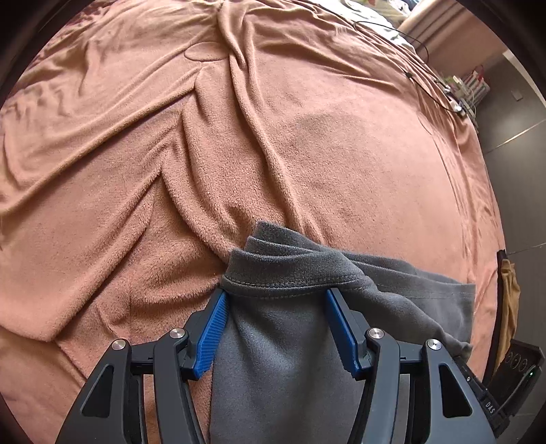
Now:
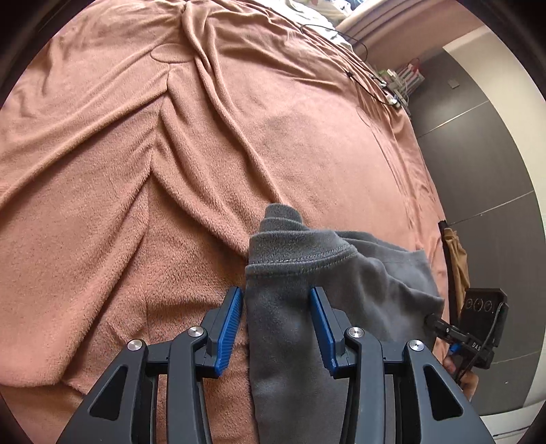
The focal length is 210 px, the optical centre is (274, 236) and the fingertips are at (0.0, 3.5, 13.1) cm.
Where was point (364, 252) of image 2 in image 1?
[389, 285]
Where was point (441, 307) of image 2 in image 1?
[467, 355]
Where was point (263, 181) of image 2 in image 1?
[278, 188]
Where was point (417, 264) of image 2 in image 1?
[461, 301]
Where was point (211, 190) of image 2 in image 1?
[213, 195]
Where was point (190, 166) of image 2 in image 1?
[197, 169]
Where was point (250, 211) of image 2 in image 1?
[254, 220]
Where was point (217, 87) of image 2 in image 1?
[249, 84]
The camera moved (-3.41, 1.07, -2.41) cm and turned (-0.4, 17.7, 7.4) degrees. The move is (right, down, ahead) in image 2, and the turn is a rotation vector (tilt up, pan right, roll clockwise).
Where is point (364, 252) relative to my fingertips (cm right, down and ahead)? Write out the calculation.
Match in image 1: (389, 285)
Lens distortion: too large to triangulate
Depth ≈ 17.4 cm
Right of the camera ≈ 8.0 cm
Down from the camera ≈ 1.5 cm
From the fingertips = (right, down, depth) - fingertips = (8.0, 1.5, 17.4) - (0.0, 3.5, 13.1) = (8.0, -2.0, 4.3) cm
If I closed now, would that point be between the fingertips? no
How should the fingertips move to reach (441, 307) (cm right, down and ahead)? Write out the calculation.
Match in image 1: (467, 355)
Lens distortion: too large to triangulate
Depth ≈ 19.6 cm
Right of the camera ≈ 21.8 cm
Down from the camera ≈ 9.3 cm
From the fingertips = (right, down, depth) - fingertips = (21.8, 9.3, 19.6) - (0.0, 3.5, 13.1) = (21.8, 5.8, 6.5) cm
If I closed now, would that point be between the fingertips? no
